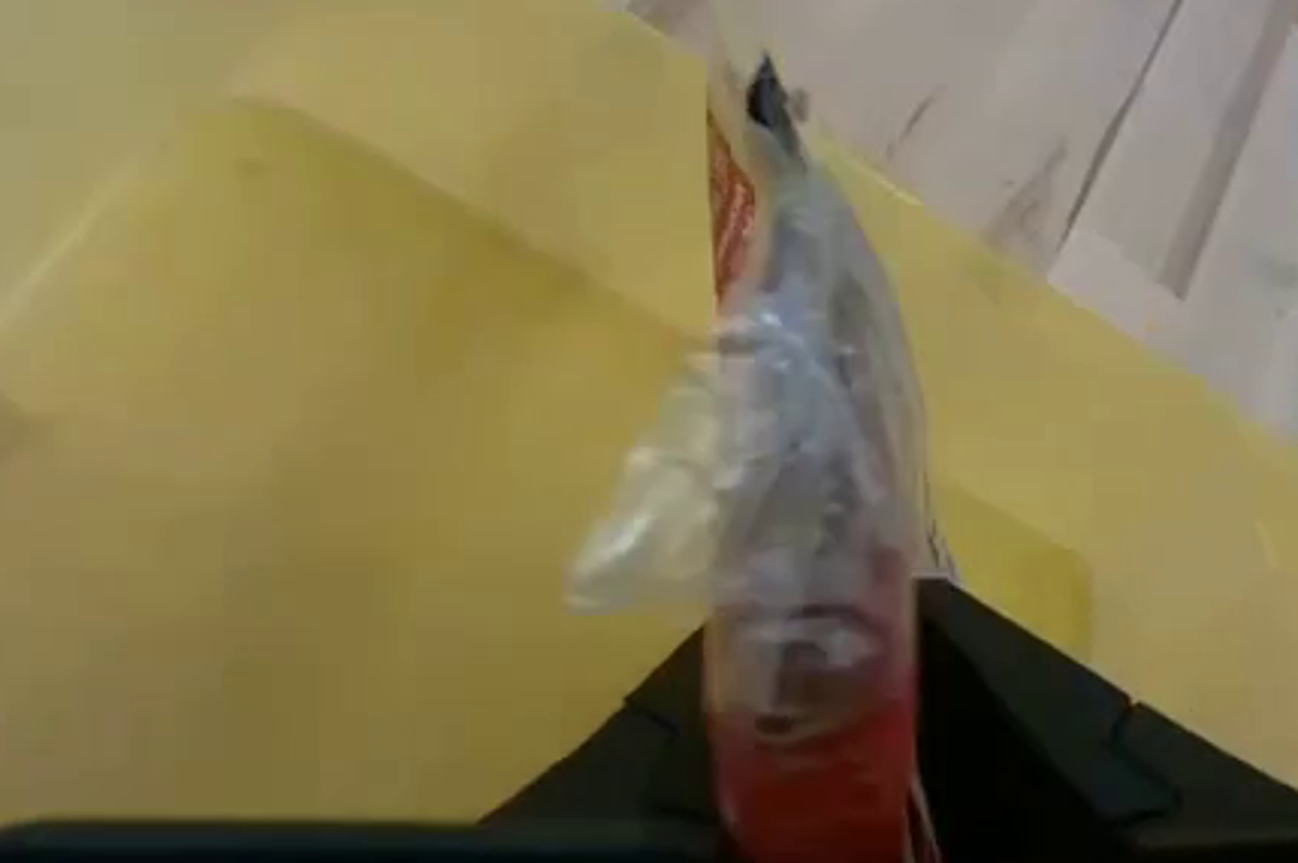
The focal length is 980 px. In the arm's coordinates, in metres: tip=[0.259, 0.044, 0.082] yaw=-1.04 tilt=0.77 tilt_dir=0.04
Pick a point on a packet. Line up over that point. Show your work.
Packet: pixel (801, 496)
Going straight down, the gripper lands at: (618, 677)
Error right in the image ≈ -0.025 m (measured in the arm's xy plane; from this camera angle, the point appears right of the landing spot)
Error up in the image ≈ 0.002 m
Image right, in the arm's axes = (cos(yaw), sin(yaw)) = (cos(-1.04), sin(-1.04)) = (0.506, -0.862)
Image up, in the arm's axes = (-sin(yaw), cos(yaw)) = (0.862, 0.506)
Move = error right · image right + error up · image up = -0.025 · (0.506, -0.862) + 0.002 · (0.862, 0.506) = (-0.011, 0.023) m
Target = tip + move = (0.259, 0.044) + (-0.011, 0.023) = (0.248, 0.067) m
Distance to move = √((-0.011)² + 0.023²) = 0.025 m
Lined up already (within 0.02 m)? 0.025 ≥ 0.02, so no
